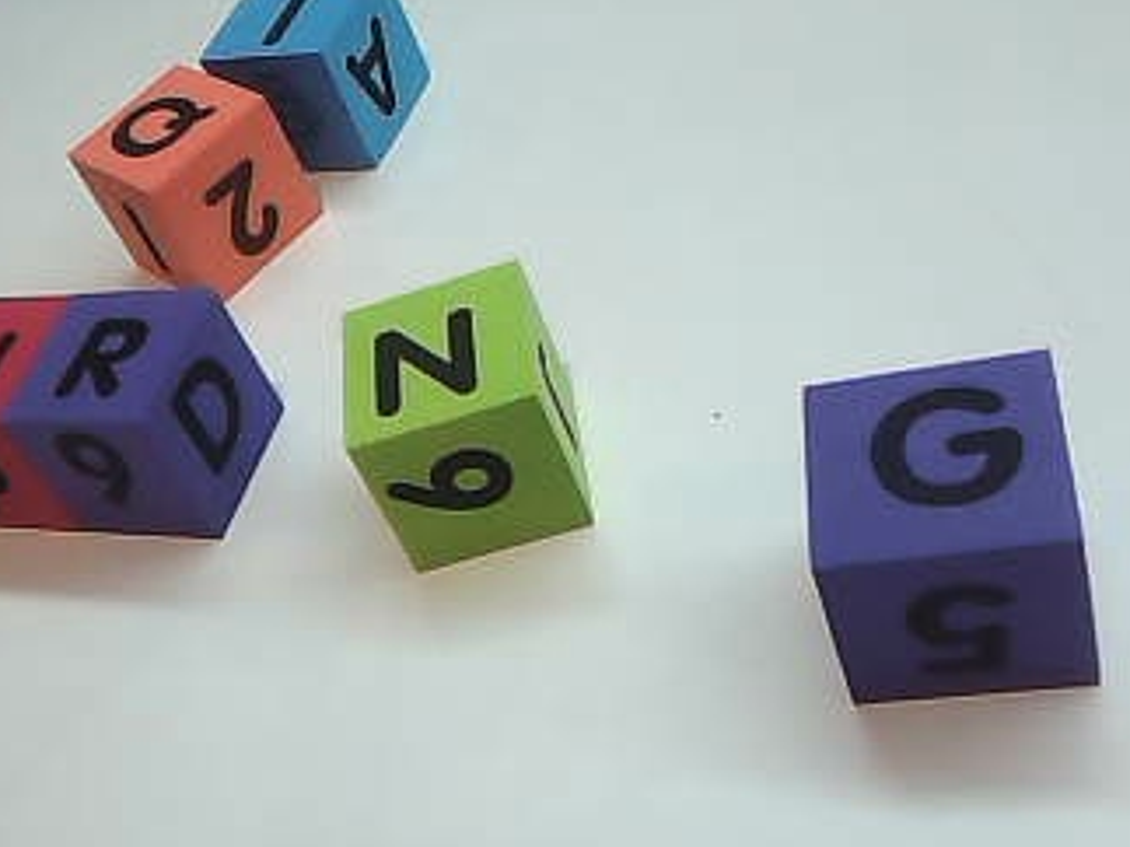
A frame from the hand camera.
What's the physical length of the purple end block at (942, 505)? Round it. 7 cm
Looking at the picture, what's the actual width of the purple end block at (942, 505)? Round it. 5 cm
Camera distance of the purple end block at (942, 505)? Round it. 31 cm
